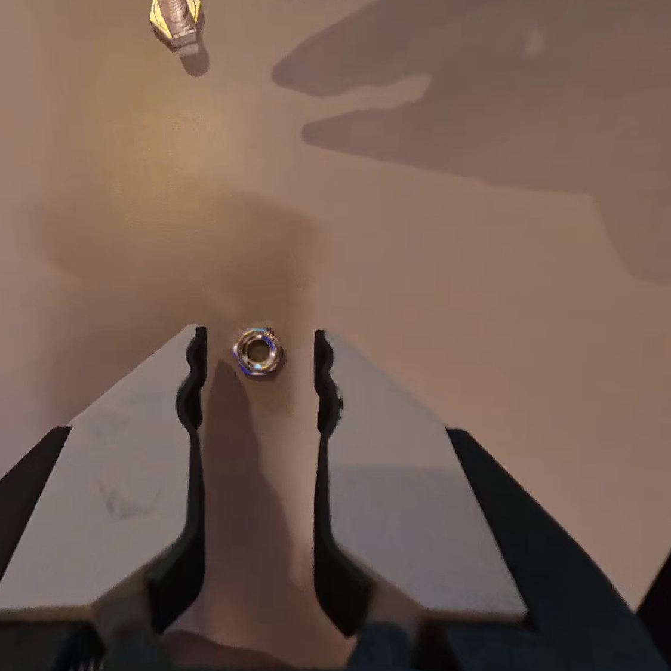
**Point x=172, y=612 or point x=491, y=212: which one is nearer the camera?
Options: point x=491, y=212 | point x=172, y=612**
point x=172, y=612

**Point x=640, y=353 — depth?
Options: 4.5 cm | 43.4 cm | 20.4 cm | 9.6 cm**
20.4 cm

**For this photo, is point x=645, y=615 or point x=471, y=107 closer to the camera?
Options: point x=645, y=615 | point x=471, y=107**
point x=471, y=107

